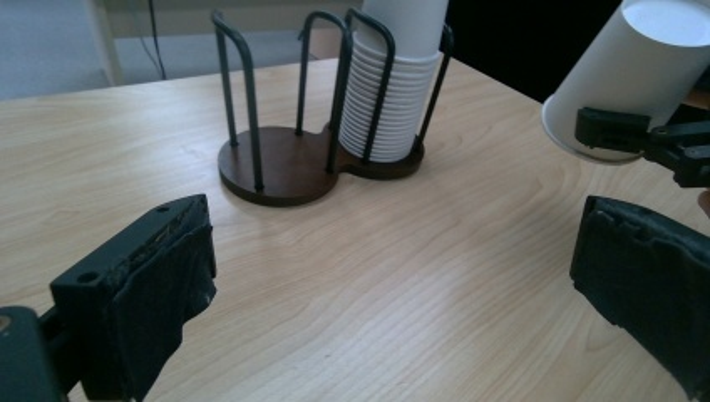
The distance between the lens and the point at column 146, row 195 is 28 centimetres.
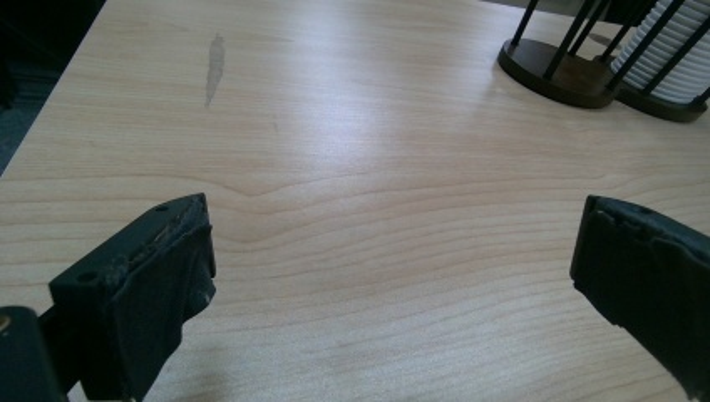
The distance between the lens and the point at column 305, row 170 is 18 centimetres.
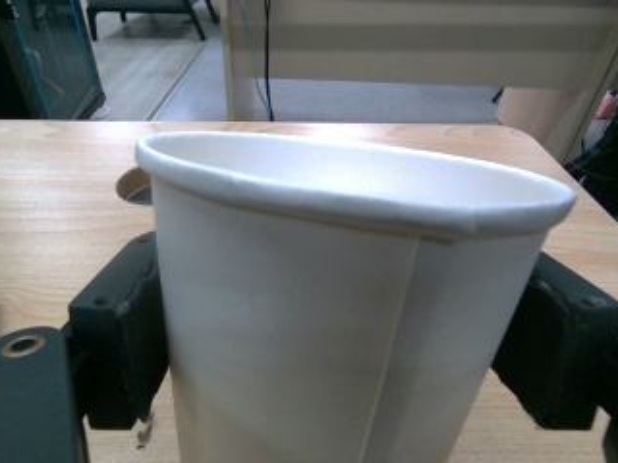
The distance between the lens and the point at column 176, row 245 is 6 centimetres.
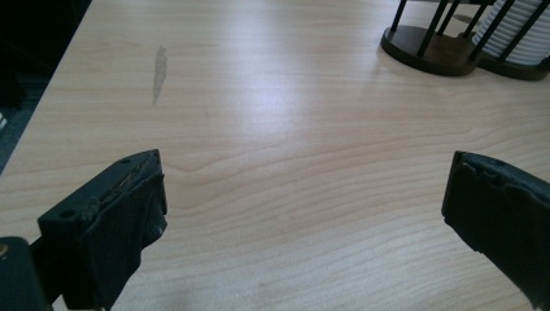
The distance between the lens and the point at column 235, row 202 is 15 centimetres.
